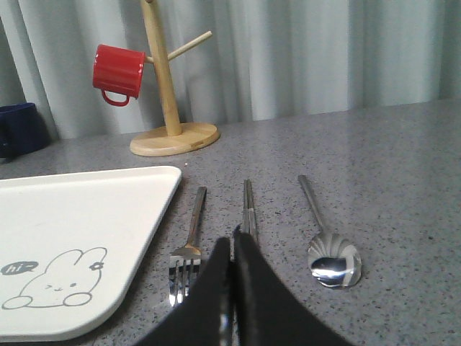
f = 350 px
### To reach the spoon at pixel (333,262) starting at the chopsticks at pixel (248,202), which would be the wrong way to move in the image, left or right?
left

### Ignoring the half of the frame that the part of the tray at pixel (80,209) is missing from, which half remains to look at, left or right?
left

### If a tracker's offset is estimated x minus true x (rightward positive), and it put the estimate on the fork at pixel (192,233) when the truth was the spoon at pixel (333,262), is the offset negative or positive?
negative

